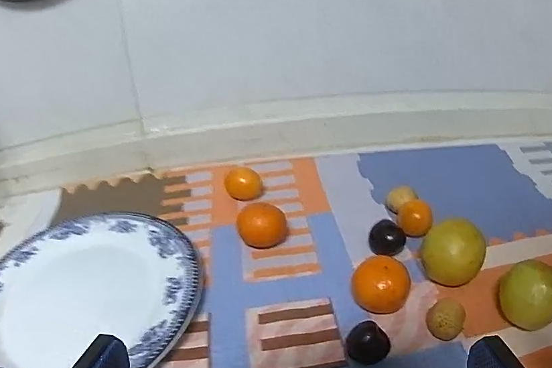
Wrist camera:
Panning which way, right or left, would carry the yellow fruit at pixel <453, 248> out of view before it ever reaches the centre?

Left

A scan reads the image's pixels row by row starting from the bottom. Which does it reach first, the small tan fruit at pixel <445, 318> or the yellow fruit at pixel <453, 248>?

The small tan fruit

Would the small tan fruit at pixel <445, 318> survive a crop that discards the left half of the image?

Yes

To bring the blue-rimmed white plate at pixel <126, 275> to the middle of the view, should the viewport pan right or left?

Left

